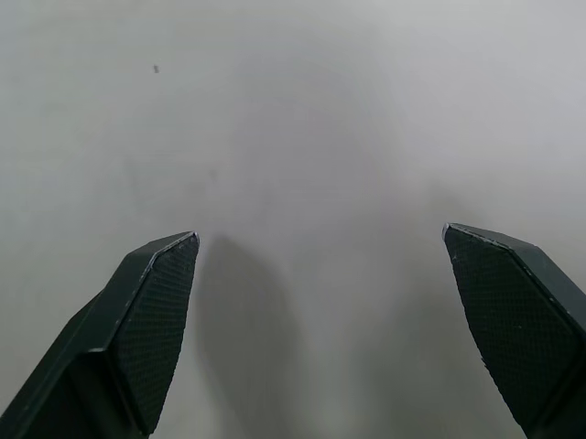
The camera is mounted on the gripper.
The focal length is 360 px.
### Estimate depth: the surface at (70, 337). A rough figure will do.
about 0.06 meters

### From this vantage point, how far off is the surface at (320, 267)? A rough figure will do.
about 0.10 meters

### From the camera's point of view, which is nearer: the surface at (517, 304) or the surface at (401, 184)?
the surface at (517, 304)

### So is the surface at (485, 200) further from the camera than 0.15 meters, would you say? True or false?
false

